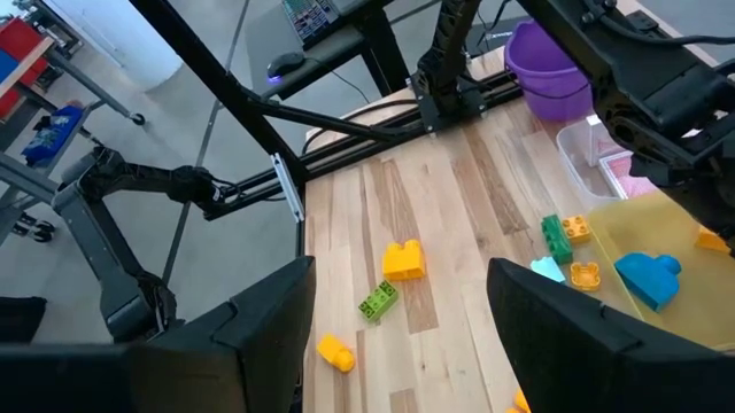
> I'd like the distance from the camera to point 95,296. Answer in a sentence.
Relative to the camera, point 95,296 sits at a depth of 2469mm.
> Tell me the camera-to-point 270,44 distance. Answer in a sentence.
In this image, the depth of point 270,44 is roughly 1229mm.
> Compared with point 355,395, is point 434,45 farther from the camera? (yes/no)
Yes.
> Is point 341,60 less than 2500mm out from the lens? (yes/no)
Yes.
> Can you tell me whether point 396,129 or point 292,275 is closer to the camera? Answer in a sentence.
Measured from the camera, the closer of point 396,129 and point 292,275 is point 292,275.
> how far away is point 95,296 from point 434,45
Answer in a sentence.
The 3D distance between point 434,45 and point 95,296 comes to 2806mm.
